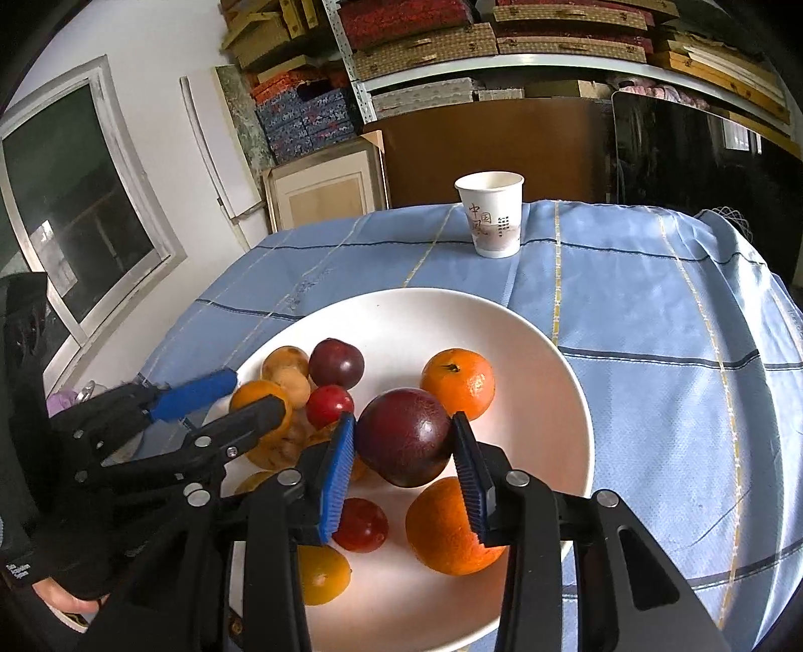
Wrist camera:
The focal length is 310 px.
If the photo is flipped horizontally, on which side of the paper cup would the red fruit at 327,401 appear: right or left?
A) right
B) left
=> A) right
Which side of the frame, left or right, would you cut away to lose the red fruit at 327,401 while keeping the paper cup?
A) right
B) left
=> B) left
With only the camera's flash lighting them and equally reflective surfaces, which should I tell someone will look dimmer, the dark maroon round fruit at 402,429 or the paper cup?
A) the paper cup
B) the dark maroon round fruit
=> A) the paper cup
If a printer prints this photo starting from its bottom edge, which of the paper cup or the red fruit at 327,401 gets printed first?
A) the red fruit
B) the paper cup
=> A) the red fruit
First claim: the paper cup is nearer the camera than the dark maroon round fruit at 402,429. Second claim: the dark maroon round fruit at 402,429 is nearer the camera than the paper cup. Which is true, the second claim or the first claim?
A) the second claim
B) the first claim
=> A) the second claim
